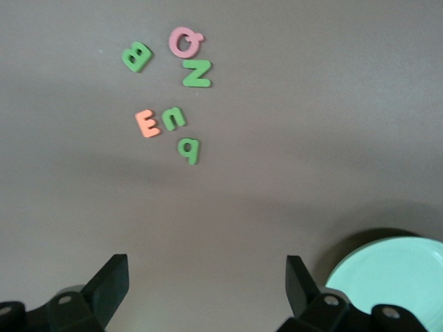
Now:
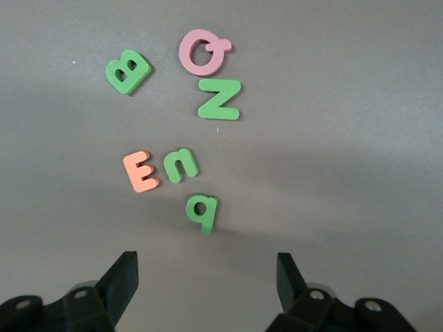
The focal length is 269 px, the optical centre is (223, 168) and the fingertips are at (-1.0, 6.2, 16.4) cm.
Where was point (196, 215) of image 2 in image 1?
[185, 151]
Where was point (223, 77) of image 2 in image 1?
[198, 59]
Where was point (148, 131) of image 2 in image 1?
[151, 96]
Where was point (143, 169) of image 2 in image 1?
[149, 122]
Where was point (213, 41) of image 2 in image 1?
[191, 34]
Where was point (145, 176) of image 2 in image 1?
[150, 126]
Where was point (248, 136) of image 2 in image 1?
[217, 98]
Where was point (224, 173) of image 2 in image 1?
[203, 123]
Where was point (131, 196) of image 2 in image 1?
[141, 140]
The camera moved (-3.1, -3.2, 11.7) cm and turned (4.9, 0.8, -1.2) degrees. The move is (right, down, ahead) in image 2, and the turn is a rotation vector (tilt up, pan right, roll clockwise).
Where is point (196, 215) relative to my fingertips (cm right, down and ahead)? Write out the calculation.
Same point in image 1: (185, 151)
Lens distortion: small
Without the rotation = (185, 151) rotated by (-4.9, -0.8, 1.2) degrees = (181, 173)
Parallax in y = 173 − 215 = -42 px
Pixels from centre = 173 − 168 = 5 px
Depth = (focal length × move down − pixels from centre × move ahead) ÷ parallax = (269 × (-3.2) − 5 × 11.7) ÷ (-42) = (-860.8 − 58.5) ÷ (-42) = -919.3 ÷ (-42) = 21.9 cm
Right of the camera = (x − centre x) × depth ÷ focal length = (196 − 223) × 21.9 ÷ 269 = -2.2 cm
Down from the camera = (y − centre y) × depth ÷ focal length = (215 − 168) × 21.9 ÷ 269 = 3.8 cm
Offset = (right, down, depth) − fingertips = (-2.2, 3.8, 21.9) − (-1.0, 6.2, 16.4) = (-1.2, -2.4, 5.5) cm
Would closing now pinch that exact spot? no
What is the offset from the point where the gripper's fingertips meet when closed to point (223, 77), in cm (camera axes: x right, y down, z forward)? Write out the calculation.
Same point in image 1: (198, 59)
Lens distortion: small
Without the rotation = (198, 59) rotated by (-4.9, -0.8, 1.2) degrees = (197, 84)
Parallax in x = 197 − 223 = -26 px
Pixels from centre = 197 − 223 = -26 px
Depth = (focal length × move right − pixels from centre × move ahead) ÷ parallax = (269 × (-3.1) − (-26) × 11.7) ÷ (-26) = (-833.9 − (-304.2)) ÷ (-26) = -529.7 ÷ (-26) = 20.4 cm
Right of the camera = (x − centre x) × depth ÷ focal length = (223 − 223) × 20.4 ÷ 269 = 0.0 cm
Down from the camera = (y − centre y) × depth ÷ focal length = (77 − 168) × 20.4 ÷ 269 = -6.9 cm
Offset = (right, down, depth) − fingertips = (0.0, -6.9, 20.4) − (-1.0, 6.2, 16.4) = (1.0, -13.1, 4.0) cm
Would closing now pinch that exact spot? no
